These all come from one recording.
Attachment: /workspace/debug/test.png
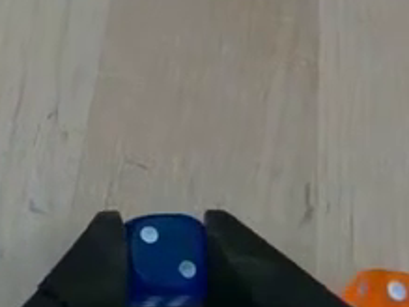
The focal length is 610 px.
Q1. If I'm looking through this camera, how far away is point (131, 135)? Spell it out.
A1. One hundred twenty-five millimetres.

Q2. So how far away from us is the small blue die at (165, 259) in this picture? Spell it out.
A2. One hundred three millimetres.

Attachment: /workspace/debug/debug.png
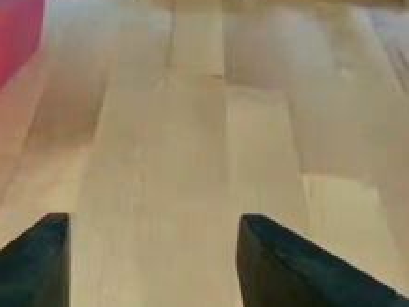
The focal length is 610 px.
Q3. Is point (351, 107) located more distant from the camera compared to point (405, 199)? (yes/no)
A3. Yes.

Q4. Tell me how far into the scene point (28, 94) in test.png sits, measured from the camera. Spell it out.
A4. One hundred twenty-three millimetres.

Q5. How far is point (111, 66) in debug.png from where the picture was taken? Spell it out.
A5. Four hundred ninety-one millimetres.

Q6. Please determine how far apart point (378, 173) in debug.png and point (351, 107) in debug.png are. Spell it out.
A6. Seventy-three millimetres.

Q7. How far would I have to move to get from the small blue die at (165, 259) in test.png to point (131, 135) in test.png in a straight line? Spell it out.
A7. Thirty-two millimetres.

